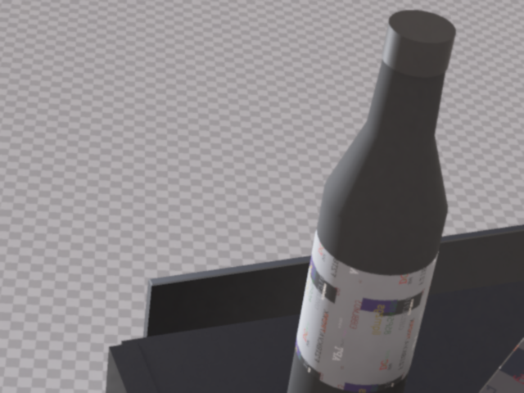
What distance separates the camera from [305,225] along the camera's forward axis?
3034 millimetres

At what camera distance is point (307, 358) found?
26.87 inches

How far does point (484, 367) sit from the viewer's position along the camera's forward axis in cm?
76.4

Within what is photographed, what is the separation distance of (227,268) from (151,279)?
60 millimetres

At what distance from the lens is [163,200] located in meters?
3.048

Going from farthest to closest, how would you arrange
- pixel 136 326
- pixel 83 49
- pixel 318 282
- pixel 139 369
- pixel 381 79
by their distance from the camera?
pixel 83 49 → pixel 136 326 → pixel 139 369 → pixel 318 282 → pixel 381 79

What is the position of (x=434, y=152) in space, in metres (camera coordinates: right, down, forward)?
(0.079, -0.020, 0.620)

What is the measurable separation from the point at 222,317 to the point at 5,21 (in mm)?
2705

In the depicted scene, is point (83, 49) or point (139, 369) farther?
point (83, 49)

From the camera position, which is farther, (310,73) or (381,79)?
(310,73)

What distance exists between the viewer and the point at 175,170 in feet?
10.328

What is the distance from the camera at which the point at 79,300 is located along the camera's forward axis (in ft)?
8.972

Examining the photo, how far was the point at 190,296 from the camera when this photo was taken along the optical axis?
40.64 inches

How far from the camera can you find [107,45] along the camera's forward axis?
3.584 metres

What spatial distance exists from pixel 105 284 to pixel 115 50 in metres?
0.969

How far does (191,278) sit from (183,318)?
3.8cm

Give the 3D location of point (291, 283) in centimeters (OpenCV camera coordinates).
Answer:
(2.3, 6.8, 106.4)
